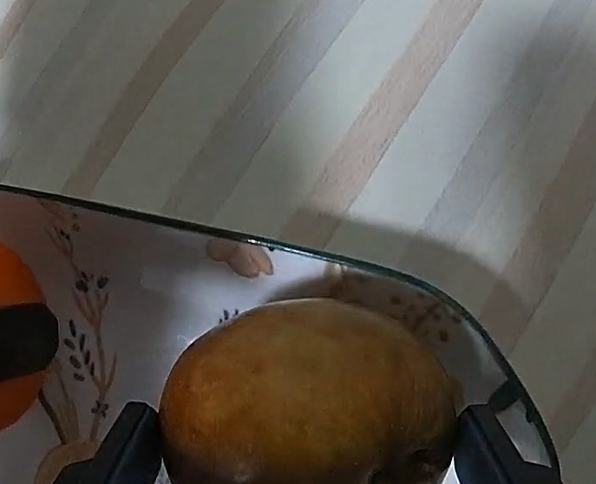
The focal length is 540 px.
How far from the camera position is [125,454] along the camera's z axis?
0.089 metres

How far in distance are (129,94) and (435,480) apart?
0.157 metres

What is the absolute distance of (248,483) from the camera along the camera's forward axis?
9.1 centimetres

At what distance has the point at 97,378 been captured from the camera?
0.162 m

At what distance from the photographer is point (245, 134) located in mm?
172

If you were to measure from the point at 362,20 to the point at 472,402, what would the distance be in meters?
0.126

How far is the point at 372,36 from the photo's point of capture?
0.556 feet

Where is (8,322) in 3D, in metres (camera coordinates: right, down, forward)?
(-0.075, 0.020, 0.123)

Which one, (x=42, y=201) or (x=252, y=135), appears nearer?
(x=42, y=201)

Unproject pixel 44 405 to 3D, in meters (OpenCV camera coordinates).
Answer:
(-0.088, 0.055, 0.164)

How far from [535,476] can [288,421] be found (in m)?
0.045

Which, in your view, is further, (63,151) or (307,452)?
(63,151)

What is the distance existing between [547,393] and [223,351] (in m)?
0.104

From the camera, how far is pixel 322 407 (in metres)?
0.093

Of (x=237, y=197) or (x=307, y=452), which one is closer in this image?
(x=307, y=452)

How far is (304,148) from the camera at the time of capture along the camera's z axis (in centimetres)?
16.8

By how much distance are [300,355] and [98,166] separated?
0.118 meters

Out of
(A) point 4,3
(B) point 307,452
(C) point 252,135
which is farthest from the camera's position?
(A) point 4,3

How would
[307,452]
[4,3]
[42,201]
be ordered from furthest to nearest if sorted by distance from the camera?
[4,3] > [42,201] > [307,452]

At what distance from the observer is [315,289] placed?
0.138 m

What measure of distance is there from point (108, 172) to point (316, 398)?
0.400 ft

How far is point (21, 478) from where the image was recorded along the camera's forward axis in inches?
6.40

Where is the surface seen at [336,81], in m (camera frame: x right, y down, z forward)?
(0.012, -0.052, 0.169)
